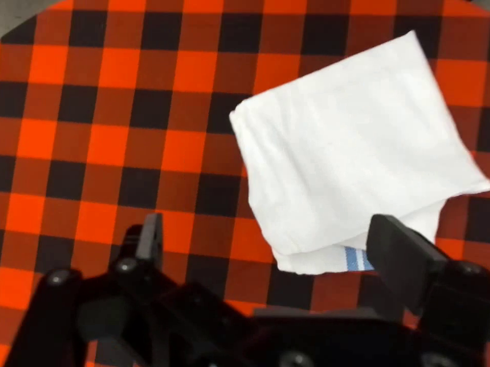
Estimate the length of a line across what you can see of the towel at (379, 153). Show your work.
Physical span: about 19.2 cm
Endpoints: (251, 207), (454, 123)
Span in the image = sqrt((454 - 251)^2 + (207 - 123)^2) = 220 px
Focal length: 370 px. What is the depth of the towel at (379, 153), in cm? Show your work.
Distance = focal length * physical span / span in the image = 370 * 19.2 / 220 = 32.3 cm
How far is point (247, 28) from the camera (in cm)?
38.1
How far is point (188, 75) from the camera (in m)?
0.389
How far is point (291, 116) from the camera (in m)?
0.359
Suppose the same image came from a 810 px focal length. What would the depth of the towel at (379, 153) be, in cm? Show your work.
Distance = focal length * physical span / span in the image = 810 * 19.2 / 220 = 70.7 cm
